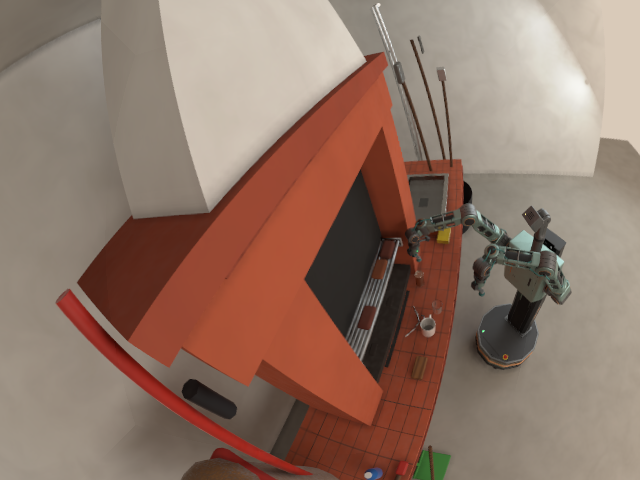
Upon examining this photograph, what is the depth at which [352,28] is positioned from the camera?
2.808 m

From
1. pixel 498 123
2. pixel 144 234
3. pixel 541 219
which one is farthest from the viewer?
pixel 498 123

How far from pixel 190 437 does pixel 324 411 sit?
0.931m

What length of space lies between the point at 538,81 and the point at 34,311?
484.7 cm

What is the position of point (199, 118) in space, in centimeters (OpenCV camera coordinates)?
(-20.6, -20.7, 40.4)

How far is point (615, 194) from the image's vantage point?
222.0 centimetres

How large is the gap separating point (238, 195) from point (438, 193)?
230.3 centimetres

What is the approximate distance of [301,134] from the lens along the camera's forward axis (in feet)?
1.926

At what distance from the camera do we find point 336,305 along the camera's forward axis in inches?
47.80

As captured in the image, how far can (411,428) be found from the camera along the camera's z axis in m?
1.156

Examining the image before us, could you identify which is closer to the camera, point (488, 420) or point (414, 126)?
point (488, 420)

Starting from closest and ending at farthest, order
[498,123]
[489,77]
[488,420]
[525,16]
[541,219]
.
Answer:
[541,219], [488,420], [525,16], [489,77], [498,123]

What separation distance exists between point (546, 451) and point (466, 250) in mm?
2292

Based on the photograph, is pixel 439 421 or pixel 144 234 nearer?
pixel 144 234

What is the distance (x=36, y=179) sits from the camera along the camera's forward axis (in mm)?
681

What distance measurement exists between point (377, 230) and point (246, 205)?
1279 millimetres

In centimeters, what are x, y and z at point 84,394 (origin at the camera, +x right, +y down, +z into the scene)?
(-114.5, 75.1, 82.0)

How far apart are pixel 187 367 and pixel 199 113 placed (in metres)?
1.514

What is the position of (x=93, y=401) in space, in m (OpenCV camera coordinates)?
(-1.127, 0.803, 0.853)

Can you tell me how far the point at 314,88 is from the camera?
2.263ft

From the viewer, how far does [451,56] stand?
8.525ft

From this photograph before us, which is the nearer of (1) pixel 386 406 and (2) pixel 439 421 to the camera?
(1) pixel 386 406

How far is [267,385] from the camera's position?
2011mm
